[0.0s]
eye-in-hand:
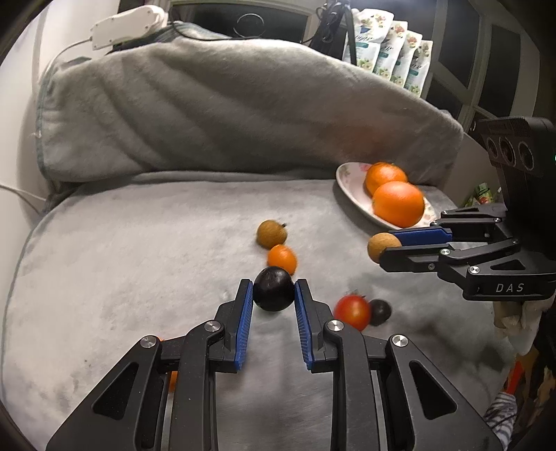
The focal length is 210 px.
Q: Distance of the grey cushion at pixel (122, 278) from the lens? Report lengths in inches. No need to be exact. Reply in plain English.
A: It's about 6 inches away.
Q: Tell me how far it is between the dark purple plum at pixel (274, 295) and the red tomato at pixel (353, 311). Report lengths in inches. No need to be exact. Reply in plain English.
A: I get 3 inches.
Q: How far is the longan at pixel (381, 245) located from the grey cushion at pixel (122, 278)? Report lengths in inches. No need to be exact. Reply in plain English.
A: Looks like 9 inches.
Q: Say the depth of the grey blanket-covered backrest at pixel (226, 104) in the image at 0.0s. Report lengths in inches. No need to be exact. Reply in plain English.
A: About 8 inches from the camera.
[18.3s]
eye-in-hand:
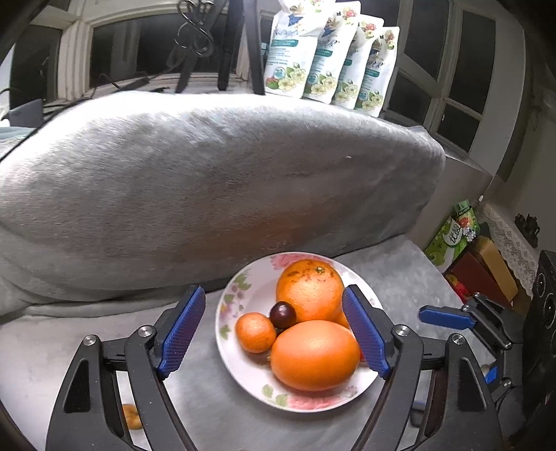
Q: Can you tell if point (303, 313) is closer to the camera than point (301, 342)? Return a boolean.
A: false
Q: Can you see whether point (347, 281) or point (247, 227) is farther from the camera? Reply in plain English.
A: Point (347, 281) is more distant.
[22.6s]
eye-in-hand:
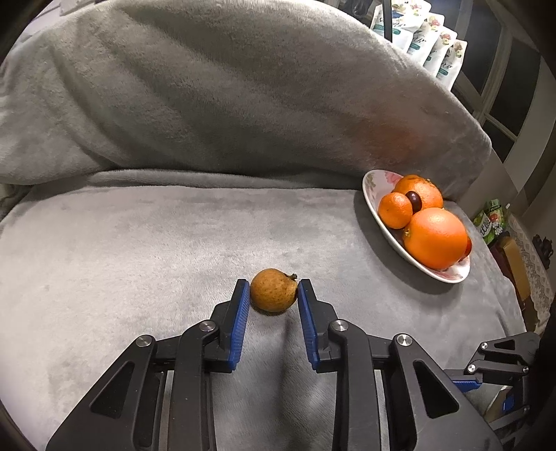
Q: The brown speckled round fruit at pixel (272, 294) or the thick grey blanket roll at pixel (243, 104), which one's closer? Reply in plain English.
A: The brown speckled round fruit sits closer.
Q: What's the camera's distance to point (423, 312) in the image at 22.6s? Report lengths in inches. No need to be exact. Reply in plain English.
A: I'd say 6 inches.
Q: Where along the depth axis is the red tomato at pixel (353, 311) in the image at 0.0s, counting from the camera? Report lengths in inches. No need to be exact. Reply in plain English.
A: Roughly 6 inches.
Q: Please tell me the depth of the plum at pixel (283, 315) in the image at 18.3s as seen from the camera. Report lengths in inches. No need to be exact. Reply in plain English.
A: About 7 inches from the camera.
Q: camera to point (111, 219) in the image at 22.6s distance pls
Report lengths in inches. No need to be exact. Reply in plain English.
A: That's 6 inches.
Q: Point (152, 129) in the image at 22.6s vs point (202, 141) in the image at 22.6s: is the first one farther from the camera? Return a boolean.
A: false
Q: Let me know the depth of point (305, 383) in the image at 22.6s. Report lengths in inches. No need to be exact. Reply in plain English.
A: Roughly 4 inches.
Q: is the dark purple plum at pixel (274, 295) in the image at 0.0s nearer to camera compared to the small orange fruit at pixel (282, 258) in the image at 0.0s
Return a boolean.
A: true
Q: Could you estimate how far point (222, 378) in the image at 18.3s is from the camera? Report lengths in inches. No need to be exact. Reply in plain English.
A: I'd estimate 6 inches.
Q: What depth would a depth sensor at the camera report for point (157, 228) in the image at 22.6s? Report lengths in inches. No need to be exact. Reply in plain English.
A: Roughly 6 inches.
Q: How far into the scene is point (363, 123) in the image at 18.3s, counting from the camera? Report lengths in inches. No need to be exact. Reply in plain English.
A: Around 7 inches.
